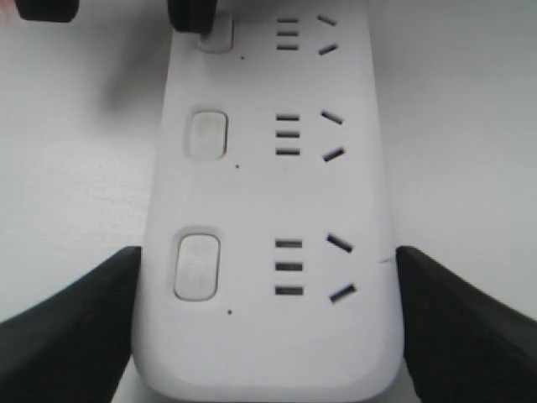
Tell me whether the hand should shift up or down, as the wrist camera sees it, to point at the power strip seen at (252, 202). Answer: Up
What distance along the pointing axis separates the jaws from the power strip seen at (252, 202)? Answer: 0.9 cm
What's the lateral misalignment of the power strip seen at (252, 202) relative to the jaws? Answer: Left by 0.6 cm
